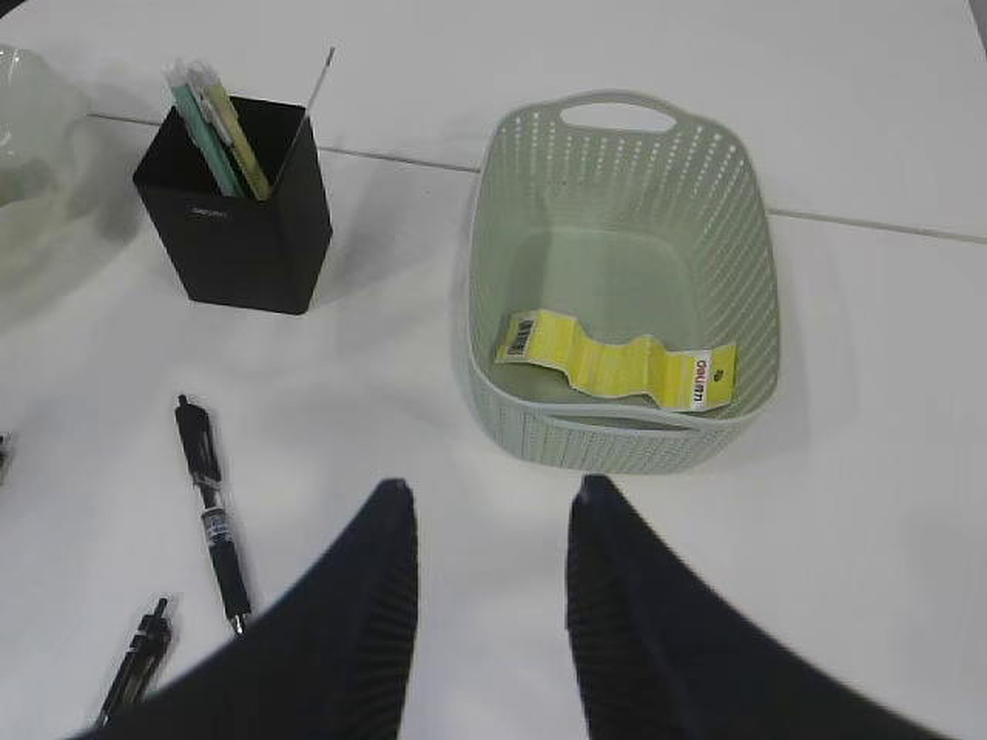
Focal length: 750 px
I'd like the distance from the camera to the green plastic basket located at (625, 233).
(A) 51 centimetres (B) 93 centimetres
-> A
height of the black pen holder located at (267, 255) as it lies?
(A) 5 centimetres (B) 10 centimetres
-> B
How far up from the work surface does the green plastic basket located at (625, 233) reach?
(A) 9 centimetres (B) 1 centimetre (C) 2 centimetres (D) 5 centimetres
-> A
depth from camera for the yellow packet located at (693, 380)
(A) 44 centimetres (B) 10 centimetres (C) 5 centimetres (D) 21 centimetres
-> A
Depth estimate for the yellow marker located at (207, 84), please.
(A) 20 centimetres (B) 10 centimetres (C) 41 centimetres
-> C
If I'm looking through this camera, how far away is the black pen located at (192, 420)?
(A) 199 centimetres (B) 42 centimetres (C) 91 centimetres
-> B
